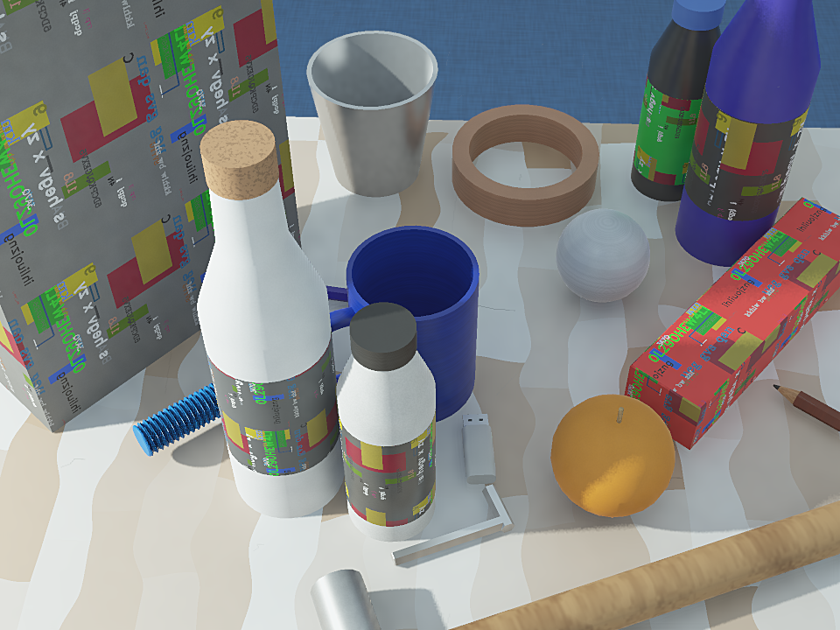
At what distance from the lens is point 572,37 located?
204.6 centimetres

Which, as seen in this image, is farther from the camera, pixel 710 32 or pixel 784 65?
pixel 710 32

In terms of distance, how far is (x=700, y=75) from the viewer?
710 mm

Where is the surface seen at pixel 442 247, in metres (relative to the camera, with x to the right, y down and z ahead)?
(0.012, -0.037, 0.645)

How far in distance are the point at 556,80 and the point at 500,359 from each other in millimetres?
1348

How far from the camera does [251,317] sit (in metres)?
0.511

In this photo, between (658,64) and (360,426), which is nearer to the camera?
(360,426)

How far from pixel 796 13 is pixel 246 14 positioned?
0.290 metres

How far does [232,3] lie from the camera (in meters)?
0.589

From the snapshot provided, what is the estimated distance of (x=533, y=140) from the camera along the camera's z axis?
0.825 metres

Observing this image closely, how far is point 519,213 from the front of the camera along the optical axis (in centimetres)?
76.1

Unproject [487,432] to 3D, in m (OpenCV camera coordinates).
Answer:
(0.037, 0.065, 0.647)

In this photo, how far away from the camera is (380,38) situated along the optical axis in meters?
0.776

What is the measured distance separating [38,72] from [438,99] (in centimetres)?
144.4

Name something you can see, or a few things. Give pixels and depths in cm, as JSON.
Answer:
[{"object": "box", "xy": [739, 323], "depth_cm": 66.1}, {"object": "cup", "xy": [374, 134], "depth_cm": 73.8}]

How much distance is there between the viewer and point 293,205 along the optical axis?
0.714 metres

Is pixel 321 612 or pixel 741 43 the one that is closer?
pixel 321 612

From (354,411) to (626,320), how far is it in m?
0.238
